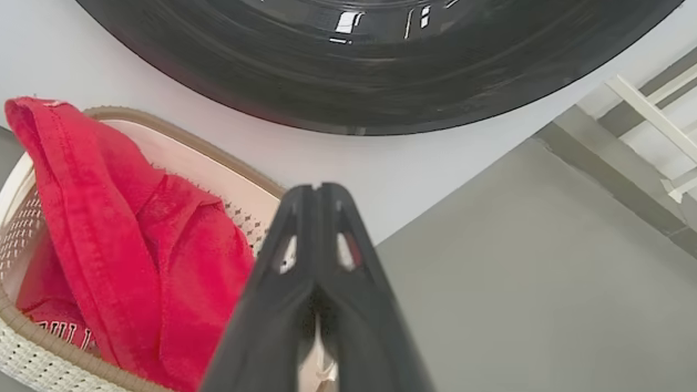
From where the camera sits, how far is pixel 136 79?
469mm

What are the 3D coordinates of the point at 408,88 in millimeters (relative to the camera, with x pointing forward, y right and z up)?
(422, 48, 86)

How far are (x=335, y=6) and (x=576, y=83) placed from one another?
0.656 feet

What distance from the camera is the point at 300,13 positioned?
411 mm

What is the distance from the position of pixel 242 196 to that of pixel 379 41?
0.209 meters

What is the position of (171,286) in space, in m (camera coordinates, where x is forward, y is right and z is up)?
(0.451, -0.149, -0.076)

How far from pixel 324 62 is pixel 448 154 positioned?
0.142 metres

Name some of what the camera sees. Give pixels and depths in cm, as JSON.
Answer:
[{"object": "clothes", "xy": [118, 247], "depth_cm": 41.9}, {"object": "basket", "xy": [50, 369], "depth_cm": 37.6}]

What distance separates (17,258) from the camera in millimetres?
422

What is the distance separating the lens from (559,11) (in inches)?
14.80

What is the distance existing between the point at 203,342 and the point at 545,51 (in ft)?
1.147

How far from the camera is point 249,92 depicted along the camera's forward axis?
434 mm

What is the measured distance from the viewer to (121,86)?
47.7cm

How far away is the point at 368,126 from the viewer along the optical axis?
44.2 cm

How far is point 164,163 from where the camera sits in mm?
497
